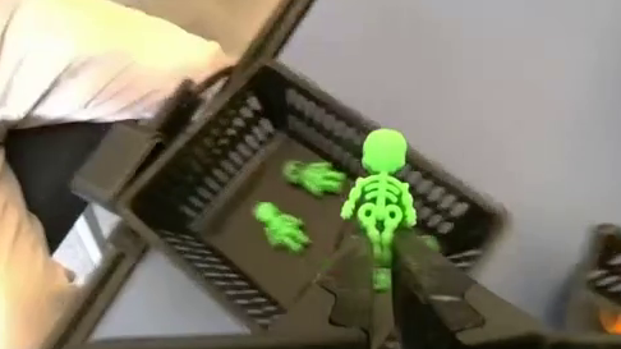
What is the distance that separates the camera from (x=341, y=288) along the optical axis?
71 millimetres

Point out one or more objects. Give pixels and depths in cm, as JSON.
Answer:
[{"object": "tray", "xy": [187, 160], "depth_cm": 22.2}]

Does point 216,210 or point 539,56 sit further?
point 539,56

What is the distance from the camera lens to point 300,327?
0.194 feet

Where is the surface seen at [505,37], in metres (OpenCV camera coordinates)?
(0.138, -0.097, 0.286)

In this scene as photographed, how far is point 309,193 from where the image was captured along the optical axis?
25.0 cm

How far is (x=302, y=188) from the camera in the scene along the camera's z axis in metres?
0.252

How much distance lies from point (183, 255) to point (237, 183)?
0.074 meters

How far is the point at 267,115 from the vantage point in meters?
0.250

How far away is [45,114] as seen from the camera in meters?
0.319

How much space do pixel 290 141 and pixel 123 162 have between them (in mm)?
97

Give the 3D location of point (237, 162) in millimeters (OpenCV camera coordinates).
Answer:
(-44, -7, 253)

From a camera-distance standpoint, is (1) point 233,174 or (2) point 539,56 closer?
(1) point 233,174

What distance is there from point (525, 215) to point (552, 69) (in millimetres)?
109

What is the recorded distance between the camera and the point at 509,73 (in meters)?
0.274

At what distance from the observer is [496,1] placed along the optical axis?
299 millimetres

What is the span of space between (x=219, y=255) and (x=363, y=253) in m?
0.166

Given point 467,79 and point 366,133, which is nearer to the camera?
point 366,133
